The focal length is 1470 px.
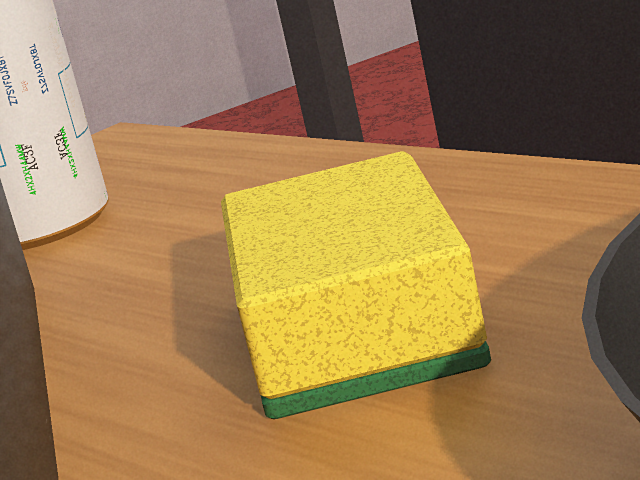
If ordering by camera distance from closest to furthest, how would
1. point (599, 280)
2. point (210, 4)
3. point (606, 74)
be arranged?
point (599, 280) → point (606, 74) → point (210, 4)

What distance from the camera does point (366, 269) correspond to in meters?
0.404

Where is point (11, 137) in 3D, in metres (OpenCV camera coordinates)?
(-0.124, -0.041, 0.590)

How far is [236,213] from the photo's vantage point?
0.473 m

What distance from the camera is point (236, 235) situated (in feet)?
1.488

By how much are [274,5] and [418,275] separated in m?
3.984

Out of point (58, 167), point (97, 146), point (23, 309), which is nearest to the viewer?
point (23, 309)

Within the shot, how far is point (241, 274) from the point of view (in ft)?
1.381

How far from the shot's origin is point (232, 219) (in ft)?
1.538

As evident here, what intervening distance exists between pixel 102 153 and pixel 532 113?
0.981ft

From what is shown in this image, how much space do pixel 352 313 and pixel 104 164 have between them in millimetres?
327

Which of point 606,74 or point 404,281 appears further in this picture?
point 606,74

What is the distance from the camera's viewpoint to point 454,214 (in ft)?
1.765

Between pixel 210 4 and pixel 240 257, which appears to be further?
pixel 210 4

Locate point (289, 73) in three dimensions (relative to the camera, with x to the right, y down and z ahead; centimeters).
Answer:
(-9.1, -49.9, 439.3)

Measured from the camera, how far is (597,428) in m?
0.371

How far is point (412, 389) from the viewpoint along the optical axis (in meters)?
0.414

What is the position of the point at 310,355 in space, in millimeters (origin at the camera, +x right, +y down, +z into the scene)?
(-3, 32, 408)

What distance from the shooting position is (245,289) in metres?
0.409

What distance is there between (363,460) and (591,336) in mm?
88

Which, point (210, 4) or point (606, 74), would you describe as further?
point (210, 4)

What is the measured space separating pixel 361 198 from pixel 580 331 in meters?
0.082

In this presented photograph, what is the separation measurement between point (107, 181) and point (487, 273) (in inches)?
10.00
